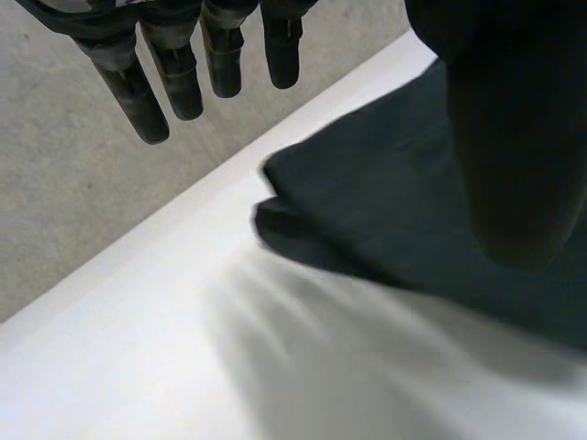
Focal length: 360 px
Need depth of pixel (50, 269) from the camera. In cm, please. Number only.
60
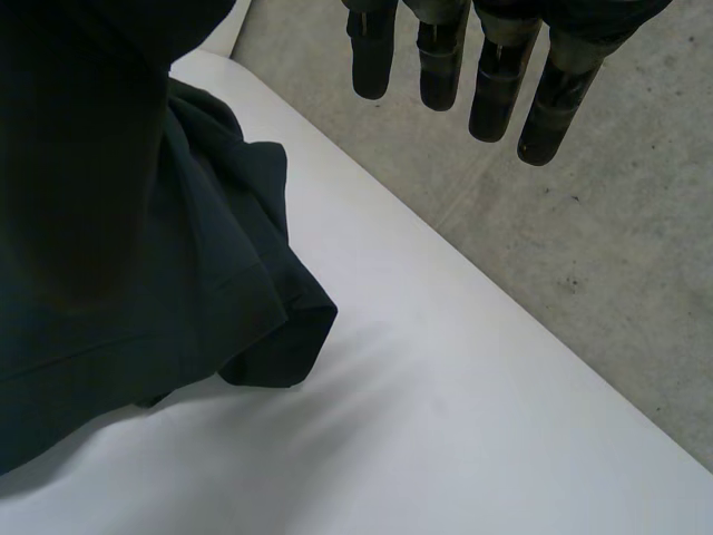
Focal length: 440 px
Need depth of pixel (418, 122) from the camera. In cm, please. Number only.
71
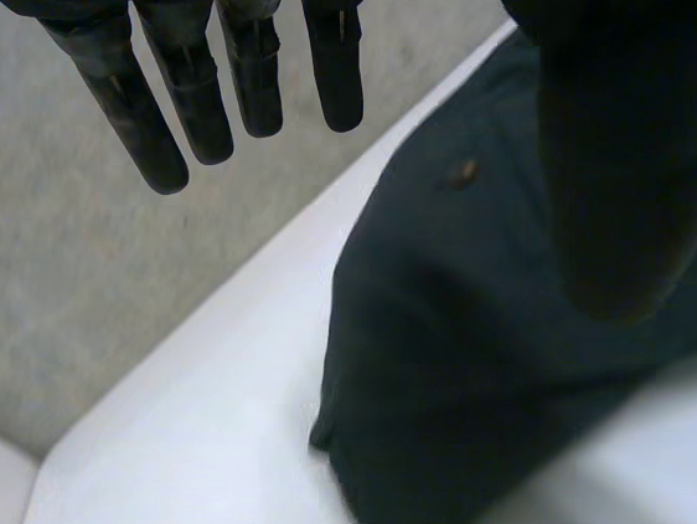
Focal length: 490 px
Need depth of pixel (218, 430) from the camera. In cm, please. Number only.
40
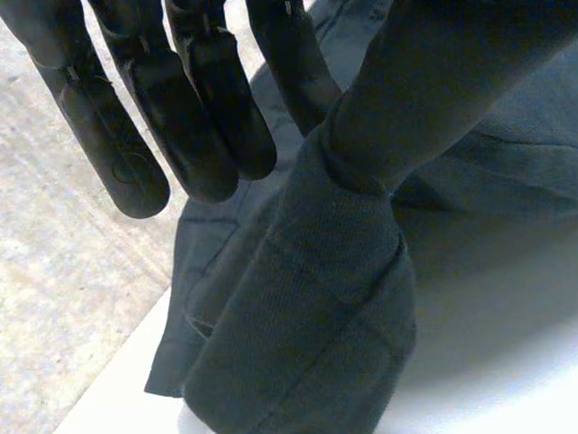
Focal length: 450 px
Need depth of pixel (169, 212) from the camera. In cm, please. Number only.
62
